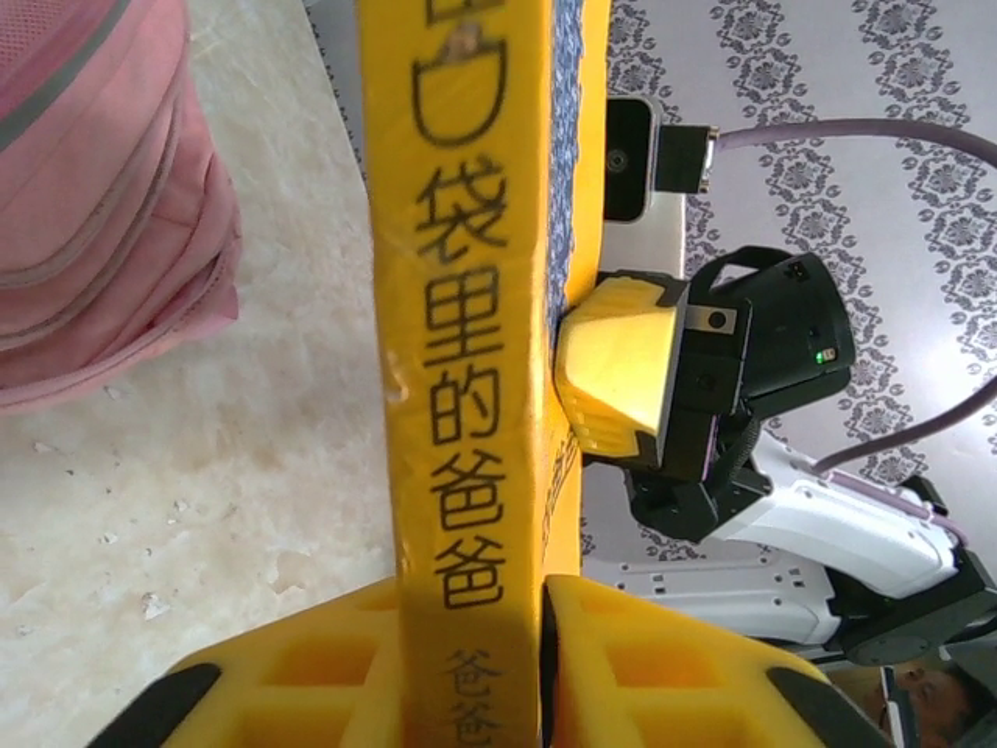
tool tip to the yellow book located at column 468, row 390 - 2.2 inches
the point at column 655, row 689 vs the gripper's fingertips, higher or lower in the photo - lower
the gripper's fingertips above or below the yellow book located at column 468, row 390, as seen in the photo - below
